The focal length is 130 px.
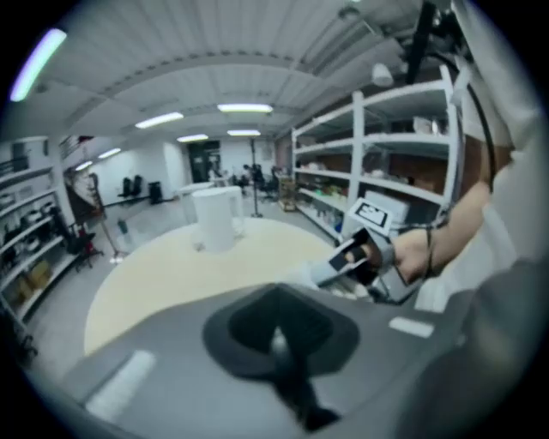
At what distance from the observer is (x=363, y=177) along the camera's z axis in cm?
121.4

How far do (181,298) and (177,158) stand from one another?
6042 mm

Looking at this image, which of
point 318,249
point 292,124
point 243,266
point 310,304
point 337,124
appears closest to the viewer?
point 310,304

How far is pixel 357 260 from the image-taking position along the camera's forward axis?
152 mm

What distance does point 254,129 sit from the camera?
4446 mm

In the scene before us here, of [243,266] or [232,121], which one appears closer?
[243,266]

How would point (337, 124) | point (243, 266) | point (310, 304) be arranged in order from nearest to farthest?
point (310, 304) → point (243, 266) → point (337, 124)

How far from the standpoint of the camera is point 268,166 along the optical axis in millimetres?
5804

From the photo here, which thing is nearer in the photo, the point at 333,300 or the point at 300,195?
the point at 333,300

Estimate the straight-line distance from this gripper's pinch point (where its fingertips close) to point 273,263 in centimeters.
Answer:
36.1

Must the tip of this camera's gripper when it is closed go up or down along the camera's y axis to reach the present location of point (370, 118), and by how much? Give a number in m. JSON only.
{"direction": "up", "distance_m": 1.374}

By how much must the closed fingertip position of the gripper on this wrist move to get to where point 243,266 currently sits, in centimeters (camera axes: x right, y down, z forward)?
(-12.6, 11.3, 33.1)

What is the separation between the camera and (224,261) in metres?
0.46

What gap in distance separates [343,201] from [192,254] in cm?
200.6

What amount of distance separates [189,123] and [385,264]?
5517mm

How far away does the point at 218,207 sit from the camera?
1.488 ft

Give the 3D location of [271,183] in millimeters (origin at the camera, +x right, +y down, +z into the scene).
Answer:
(-139, -1106, 3767)

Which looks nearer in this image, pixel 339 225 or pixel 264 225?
pixel 264 225

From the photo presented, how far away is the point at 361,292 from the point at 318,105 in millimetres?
3761

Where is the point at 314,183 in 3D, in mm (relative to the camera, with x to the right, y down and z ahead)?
(774, -733, 2509)

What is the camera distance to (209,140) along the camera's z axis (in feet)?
16.38

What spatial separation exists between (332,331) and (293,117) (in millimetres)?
4993

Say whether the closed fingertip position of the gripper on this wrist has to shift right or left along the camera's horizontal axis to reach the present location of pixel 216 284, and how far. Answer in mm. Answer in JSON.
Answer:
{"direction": "left", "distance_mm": 196}

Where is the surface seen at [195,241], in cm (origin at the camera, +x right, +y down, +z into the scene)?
(-39.8, 10.5, 57.0)

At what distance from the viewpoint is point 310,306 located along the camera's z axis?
0.07 m

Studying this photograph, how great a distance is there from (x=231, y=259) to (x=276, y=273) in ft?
0.61

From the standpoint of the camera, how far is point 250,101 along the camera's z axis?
8.772ft
